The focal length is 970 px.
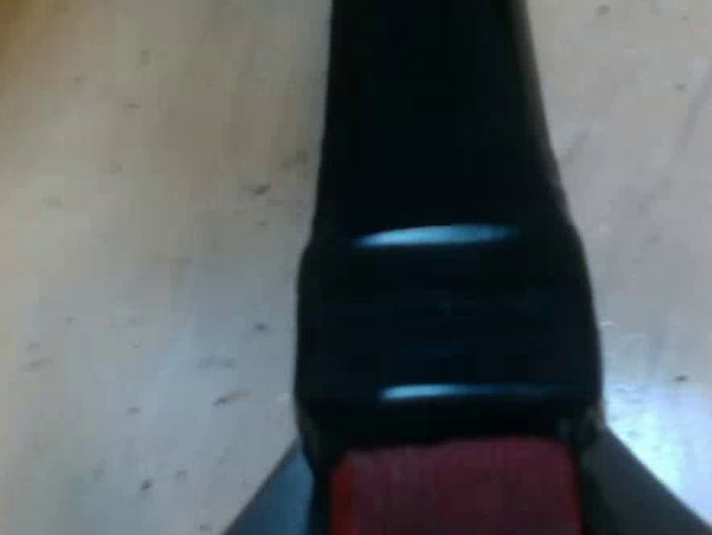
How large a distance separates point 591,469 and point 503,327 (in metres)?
0.018

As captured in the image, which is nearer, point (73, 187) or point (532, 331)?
point (532, 331)

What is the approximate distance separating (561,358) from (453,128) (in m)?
0.025

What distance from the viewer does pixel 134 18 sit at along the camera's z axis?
28.0cm

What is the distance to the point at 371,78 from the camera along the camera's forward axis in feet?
0.328

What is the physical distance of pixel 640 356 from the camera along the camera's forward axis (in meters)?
0.228

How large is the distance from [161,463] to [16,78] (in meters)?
0.118

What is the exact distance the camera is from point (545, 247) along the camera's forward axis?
0.090 m

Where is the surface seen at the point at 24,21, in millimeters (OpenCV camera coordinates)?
(-94, -70, 286)

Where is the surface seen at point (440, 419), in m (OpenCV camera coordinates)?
(0.007, 0.013, 0.085)

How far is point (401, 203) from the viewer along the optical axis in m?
0.092

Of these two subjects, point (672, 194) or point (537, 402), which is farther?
point (672, 194)

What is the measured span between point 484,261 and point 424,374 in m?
0.012

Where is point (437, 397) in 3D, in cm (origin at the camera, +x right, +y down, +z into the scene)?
(0.7, 1.1, 8.5)

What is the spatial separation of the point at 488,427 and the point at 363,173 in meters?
0.027

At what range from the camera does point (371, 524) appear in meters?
0.085

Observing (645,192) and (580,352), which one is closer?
(580,352)

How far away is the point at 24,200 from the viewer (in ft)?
0.877

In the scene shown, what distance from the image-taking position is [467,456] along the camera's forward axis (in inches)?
3.37

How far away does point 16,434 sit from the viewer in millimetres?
246

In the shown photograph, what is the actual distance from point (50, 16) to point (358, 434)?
0.233 m
